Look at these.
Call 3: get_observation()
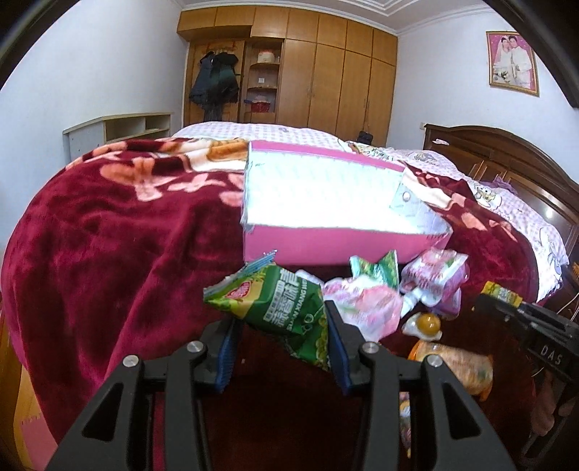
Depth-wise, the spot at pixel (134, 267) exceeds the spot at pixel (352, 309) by 0.05 metres.
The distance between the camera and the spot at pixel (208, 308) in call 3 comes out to 0.19 metres.
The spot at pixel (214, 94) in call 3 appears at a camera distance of 2.46 metres.
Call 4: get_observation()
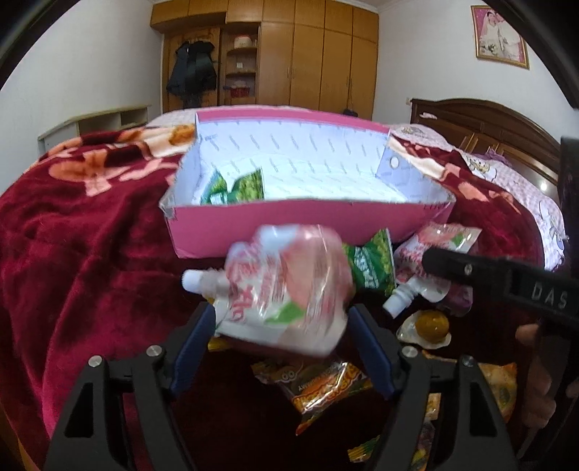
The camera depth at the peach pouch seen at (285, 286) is 0.11 metres.
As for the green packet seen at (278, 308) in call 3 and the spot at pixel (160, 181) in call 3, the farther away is the spot at pixel (160, 181) in call 3.
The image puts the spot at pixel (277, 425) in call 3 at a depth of 0.11 metres.
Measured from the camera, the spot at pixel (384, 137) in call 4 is 0.28 metres away.
